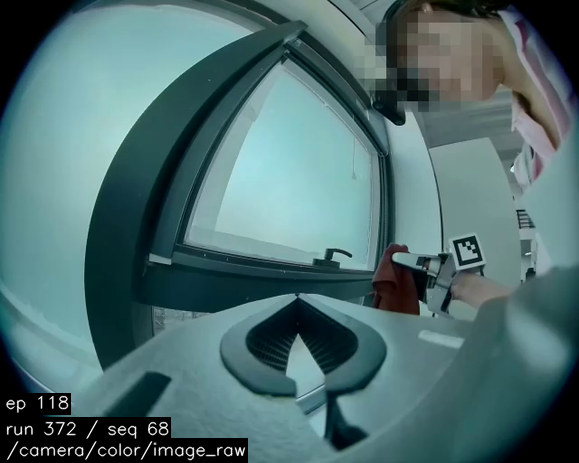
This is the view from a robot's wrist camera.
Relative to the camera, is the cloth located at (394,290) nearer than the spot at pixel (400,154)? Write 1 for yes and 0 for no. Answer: 1
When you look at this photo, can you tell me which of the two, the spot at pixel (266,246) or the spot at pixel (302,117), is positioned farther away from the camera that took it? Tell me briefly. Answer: The spot at pixel (302,117) is more distant.
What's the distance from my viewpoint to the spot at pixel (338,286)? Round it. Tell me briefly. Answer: 16 inches from the camera.
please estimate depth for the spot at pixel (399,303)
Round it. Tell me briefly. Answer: About 9 inches from the camera.
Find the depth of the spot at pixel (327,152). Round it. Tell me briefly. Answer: I'd say 20 inches.
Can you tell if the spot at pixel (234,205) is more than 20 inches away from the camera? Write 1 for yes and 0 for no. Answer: 0
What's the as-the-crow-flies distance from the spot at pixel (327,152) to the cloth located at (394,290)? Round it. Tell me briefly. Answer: About 20 inches apart.
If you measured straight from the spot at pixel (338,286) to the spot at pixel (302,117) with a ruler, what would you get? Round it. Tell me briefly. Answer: I get 24 inches.
